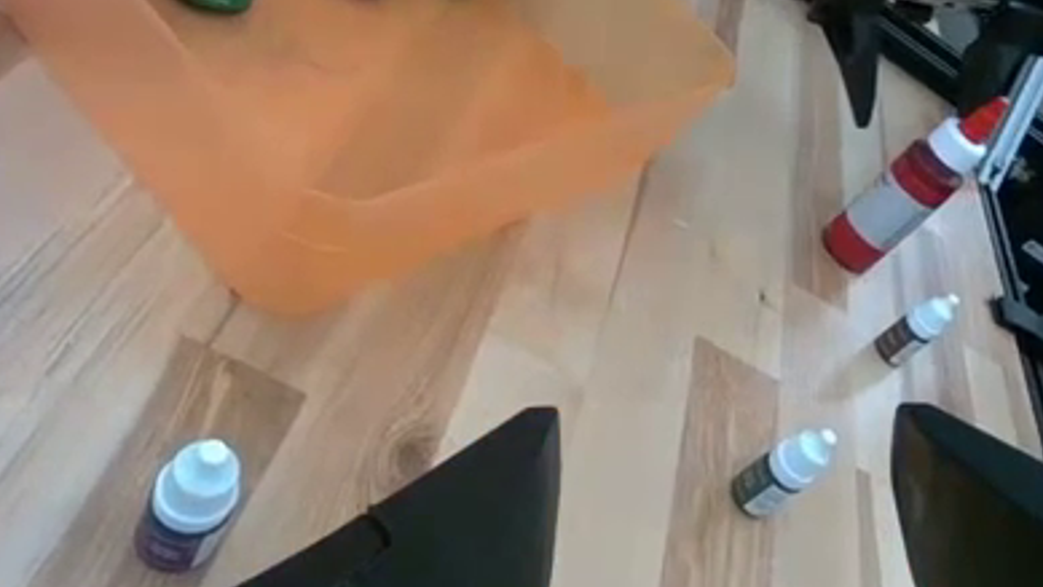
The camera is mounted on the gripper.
Operator: How wide does the hand have to open to take the cap near (199, 478) (mm)? Leave out the unit.
Robot: 23
